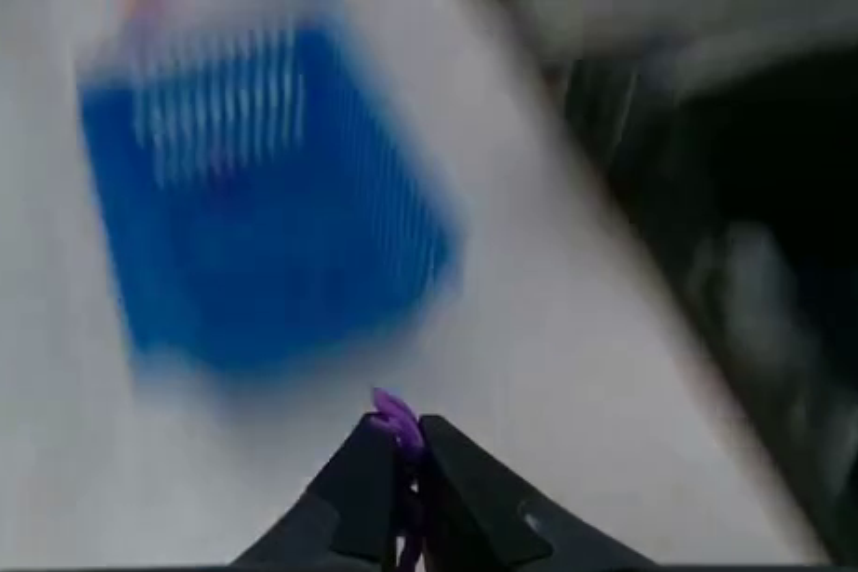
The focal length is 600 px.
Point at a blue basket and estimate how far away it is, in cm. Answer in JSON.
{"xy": [283, 245], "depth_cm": 28.4}
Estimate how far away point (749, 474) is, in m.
0.222
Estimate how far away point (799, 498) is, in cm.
21.6
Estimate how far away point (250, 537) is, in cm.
21.6
